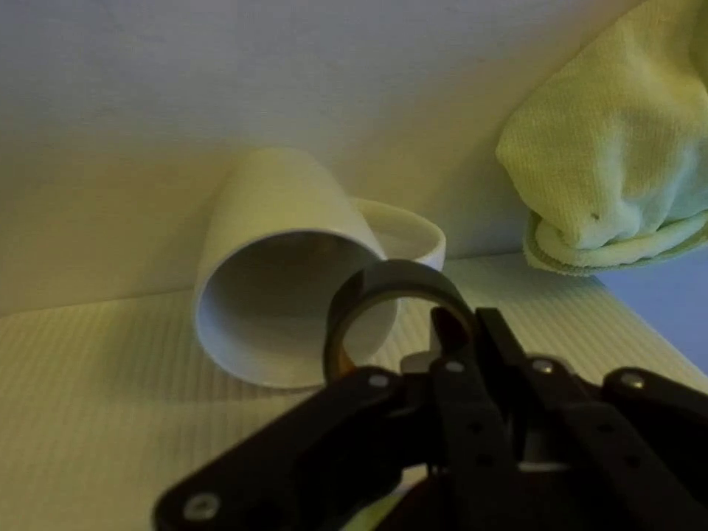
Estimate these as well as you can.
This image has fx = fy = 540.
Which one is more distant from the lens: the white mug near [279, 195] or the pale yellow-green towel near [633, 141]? the pale yellow-green towel
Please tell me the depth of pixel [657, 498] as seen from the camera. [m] 0.08 metres
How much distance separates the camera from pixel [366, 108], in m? 0.28 metres
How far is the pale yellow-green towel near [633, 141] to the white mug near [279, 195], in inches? 7 inches
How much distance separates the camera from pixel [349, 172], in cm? 30 centimetres
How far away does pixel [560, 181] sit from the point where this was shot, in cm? 27 centimetres
